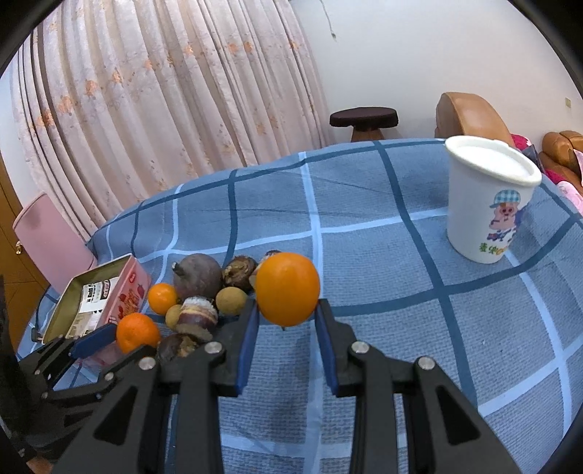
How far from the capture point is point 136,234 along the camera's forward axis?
33.9 cm

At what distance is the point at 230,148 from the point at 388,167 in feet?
4.123

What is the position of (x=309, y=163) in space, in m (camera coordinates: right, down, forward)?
(0.032, -0.110, 0.272)

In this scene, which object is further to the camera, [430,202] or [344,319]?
[430,202]

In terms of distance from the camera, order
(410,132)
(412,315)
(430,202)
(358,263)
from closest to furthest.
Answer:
(412,315)
(358,263)
(430,202)
(410,132)

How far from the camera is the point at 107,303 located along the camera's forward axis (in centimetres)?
18.8

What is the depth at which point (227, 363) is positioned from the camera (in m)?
0.075

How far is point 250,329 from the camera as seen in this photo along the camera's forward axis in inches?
3.94

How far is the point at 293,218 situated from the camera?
0.881ft

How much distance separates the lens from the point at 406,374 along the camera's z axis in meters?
0.065

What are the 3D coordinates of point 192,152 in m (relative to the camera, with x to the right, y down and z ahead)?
(-0.545, -0.576, 1.150)

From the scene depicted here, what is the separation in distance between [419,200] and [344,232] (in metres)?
0.102

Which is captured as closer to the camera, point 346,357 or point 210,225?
point 346,357

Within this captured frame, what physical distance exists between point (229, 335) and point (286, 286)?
3.7 cm

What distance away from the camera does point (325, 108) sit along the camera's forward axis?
204.9cm

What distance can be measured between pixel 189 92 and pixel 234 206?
1.230 m

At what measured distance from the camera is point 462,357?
104mm

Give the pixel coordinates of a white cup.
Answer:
(489, 204)
